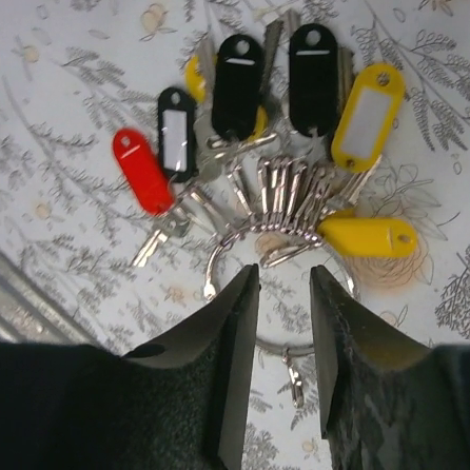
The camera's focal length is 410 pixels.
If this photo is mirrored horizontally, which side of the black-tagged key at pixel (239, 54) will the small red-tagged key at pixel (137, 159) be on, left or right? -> right
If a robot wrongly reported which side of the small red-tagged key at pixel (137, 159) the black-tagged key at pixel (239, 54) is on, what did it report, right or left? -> left
